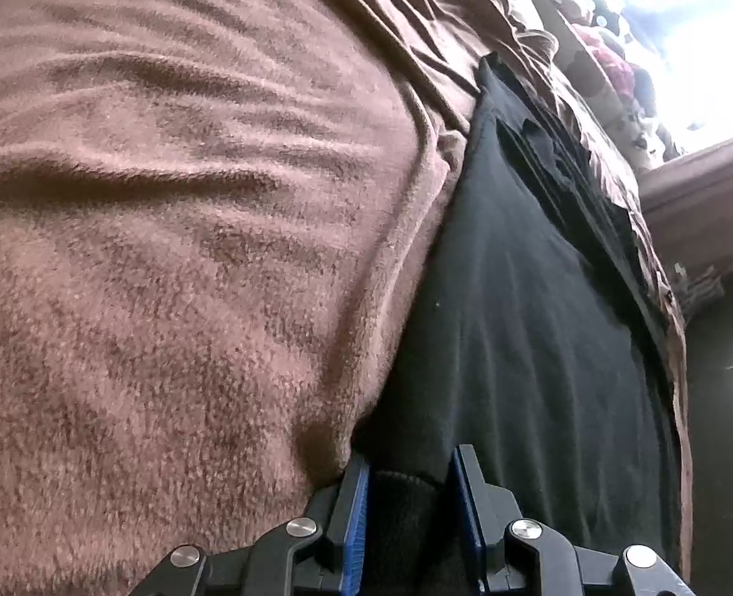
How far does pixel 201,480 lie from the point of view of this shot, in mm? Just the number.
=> 71
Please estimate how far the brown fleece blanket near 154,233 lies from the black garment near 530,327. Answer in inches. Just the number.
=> 7.1
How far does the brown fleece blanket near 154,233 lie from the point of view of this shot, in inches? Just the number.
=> 3.4
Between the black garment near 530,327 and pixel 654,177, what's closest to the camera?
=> black garment near 530,327
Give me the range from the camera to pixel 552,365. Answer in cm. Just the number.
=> 19.3
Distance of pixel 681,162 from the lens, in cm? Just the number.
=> 128.6
